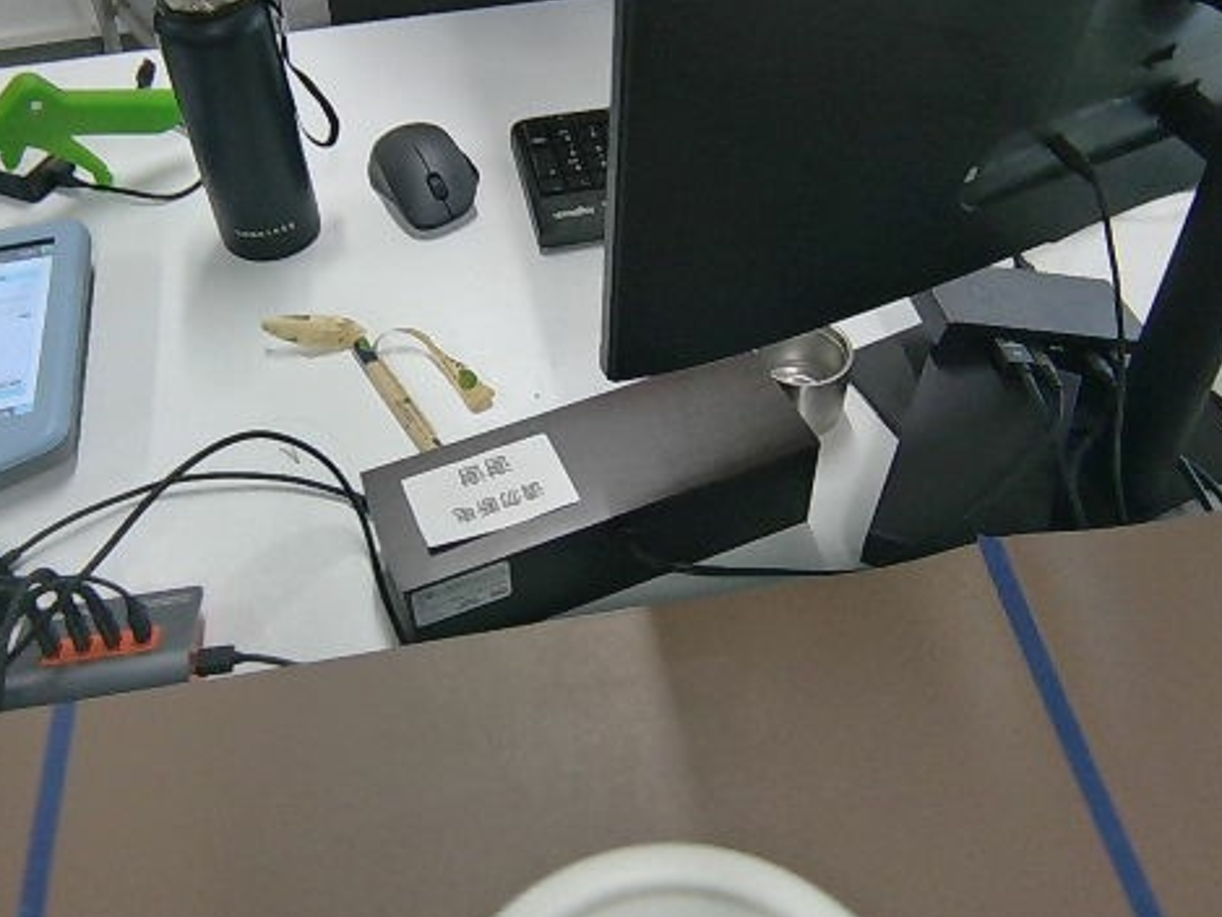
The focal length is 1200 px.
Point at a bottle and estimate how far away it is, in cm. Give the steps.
Location: (217, 24)
Edge pixels: (176, 98), (289, 76)
Apparent size = √((289 - 176)² + (98 - 76)²) = 115 px
Real size ≈ 7.1 cm
Distance from the camera = focal length × real size / apparent size = 1200 × 7.1 / 115 = 74.1 cm
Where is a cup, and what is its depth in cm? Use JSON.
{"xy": [809, 363], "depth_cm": 70.4}
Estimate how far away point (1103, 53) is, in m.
0.525
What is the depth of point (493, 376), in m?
0.759
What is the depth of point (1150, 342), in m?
0.590
